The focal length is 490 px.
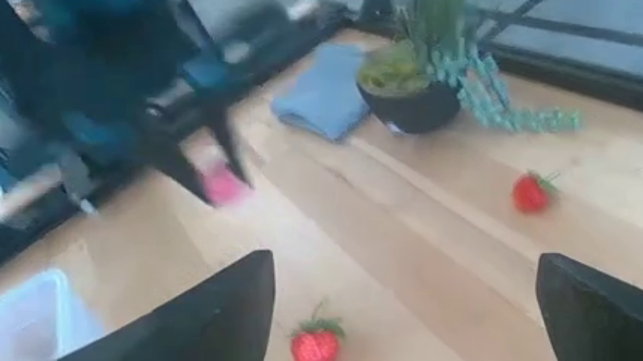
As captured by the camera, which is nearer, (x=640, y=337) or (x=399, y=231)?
(x=640, y=337)

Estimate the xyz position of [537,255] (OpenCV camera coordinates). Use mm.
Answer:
(148, 51, 317)

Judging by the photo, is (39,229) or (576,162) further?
(39,229)

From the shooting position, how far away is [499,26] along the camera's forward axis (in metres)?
2.363

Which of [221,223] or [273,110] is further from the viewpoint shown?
[273,110]

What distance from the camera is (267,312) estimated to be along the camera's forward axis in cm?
9.6

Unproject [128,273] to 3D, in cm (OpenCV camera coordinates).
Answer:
(-19.1, 9.3, 49.9)

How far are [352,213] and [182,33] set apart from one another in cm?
22.5

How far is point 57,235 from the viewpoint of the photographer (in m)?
0.616

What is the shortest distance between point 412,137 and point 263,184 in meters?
0.164

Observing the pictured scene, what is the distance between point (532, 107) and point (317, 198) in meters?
0.217

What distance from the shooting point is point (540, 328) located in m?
0.280

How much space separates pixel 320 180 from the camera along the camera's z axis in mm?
480

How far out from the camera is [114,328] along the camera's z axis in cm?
44.7

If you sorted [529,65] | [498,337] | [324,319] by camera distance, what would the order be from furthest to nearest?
[529,65]
[324,319]
[498,337]

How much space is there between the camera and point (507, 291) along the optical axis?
0.307 meters

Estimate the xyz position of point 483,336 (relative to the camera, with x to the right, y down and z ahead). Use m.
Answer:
(0.102, 0.098, 0.292)

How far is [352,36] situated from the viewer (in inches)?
26.74

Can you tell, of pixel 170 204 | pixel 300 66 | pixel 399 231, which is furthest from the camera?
pixel 300 66

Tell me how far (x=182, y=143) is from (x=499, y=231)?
45.3cm

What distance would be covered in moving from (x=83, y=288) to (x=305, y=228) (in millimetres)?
249

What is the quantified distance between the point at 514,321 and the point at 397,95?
0.708ft

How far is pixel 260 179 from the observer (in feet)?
1.724
